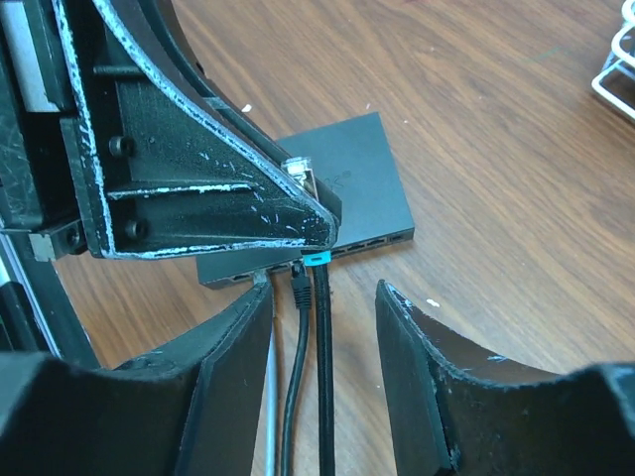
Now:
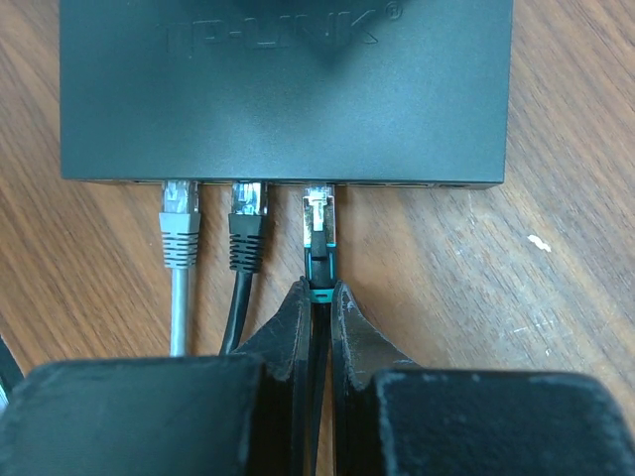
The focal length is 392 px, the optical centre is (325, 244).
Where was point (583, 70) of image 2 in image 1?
[436, 220]
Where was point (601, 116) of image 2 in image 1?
[448, 239]
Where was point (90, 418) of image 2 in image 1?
on the gripper
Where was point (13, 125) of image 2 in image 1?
[141, 271]
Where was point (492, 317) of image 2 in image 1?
hidden
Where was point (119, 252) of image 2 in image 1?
hidden
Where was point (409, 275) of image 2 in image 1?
[369, 328]
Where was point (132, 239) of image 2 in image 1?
hidden
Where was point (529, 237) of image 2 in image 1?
[427, 300]
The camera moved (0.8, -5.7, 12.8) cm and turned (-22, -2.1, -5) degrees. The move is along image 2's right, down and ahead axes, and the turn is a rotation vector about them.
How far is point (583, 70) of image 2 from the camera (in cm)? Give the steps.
In image 1: (436, 220)
Lens distortion: small
Corrected for the turn = (436, 220) rotated by (22, 2.1, 5) degrees = (473, 68)
Shift in x = 473 - 583 = -110 px
Pixels from centre = 473 - 325 = 148 px
Depth = (focal length * move right - pixels from centre * move ahead) / shift = (392 * 0.8 - 148 * 12.8) / (-110) = (313.6 - 1894.4) / (-110) = -1580.8 / (-110) = 14.4 cm
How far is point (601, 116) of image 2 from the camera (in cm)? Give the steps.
In image 1: (448, 239)
Lens distortion: small
Corrected for the turn = (448, 239) rotated by (22, 2.1, 5) degrees = (482, 92)
Shift in x = 482 - 601 = -119 px
Pixels from centre = 482 - 325 = 157 px
Depth = (focal length * move right - pixels from centre * move ahead) / shift = (392 * 0.8 - 157 * 12.8) / (-119) = (313.6 - 2009.6) / (-119) = -1696 / (-119) = 14.3 cm
